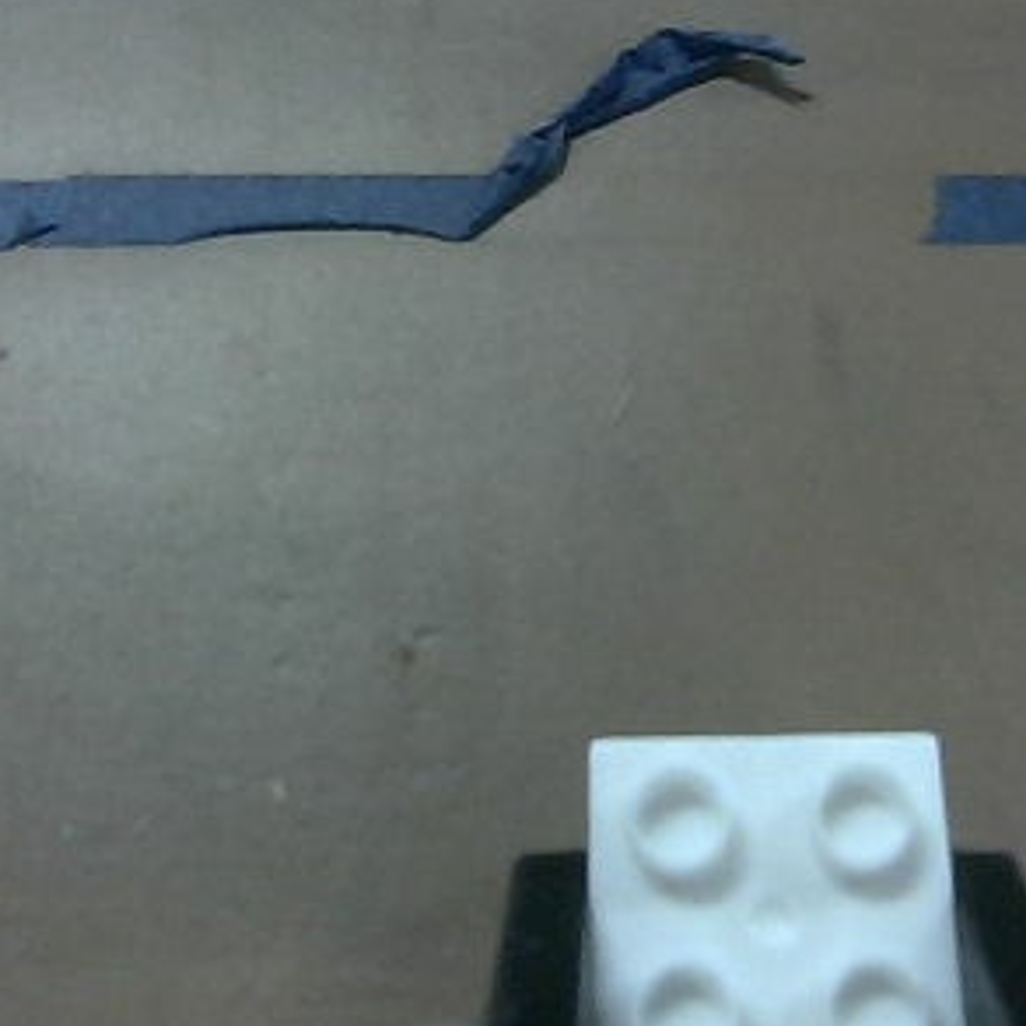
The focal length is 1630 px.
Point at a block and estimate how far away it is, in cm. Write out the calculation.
Pixel: (772, 982)
Edges: (590, 934), (954, 926)
Size in pixels = √((954 − 590)² + (934 − 926)²) = 364 px
Real size ≈ 3.2 cm
Depth = focal length × real size / size in pixels = 1630 × 3.2 / 364 = 14.3 cm
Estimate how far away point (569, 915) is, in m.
0.145
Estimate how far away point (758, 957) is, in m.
0.140
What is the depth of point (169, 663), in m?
0.181
